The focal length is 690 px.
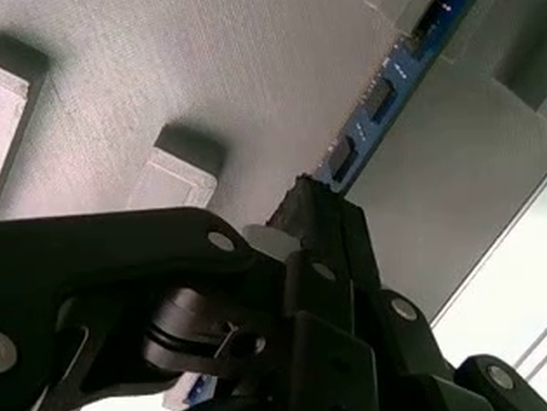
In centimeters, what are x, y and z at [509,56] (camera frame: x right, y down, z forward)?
(5.5, -3.5, 16.5)

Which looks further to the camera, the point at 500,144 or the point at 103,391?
the point at 500,144

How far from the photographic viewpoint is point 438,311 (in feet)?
0.655

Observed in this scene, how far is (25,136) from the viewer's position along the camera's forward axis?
0.571 ft

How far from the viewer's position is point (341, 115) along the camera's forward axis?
17.2 centimetres

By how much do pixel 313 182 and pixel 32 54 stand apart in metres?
0.073

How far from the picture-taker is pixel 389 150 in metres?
0.176

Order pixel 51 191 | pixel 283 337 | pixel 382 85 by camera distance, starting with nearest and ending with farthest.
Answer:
pixel 283 337 → pixel 382 85 → pixel 51 191

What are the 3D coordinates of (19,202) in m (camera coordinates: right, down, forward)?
(-0.067, -0.001, 0.181)

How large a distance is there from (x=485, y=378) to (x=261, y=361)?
1.65 inches

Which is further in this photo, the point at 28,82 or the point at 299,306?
the point at 28,82

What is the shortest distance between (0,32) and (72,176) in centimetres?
3.8

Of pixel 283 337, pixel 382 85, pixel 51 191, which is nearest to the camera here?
pixel 283 337

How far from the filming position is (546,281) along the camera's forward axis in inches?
7.69

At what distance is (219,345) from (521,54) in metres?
0.102

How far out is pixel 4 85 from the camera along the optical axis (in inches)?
6.22

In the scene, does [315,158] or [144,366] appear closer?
[144,366]

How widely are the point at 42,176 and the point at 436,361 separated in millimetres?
112

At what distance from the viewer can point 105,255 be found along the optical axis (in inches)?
3.84

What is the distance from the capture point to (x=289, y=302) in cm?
10.8

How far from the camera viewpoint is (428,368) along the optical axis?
0.112 meters

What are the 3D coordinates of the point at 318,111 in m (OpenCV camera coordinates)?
(0.011, -0.023, 0.171)
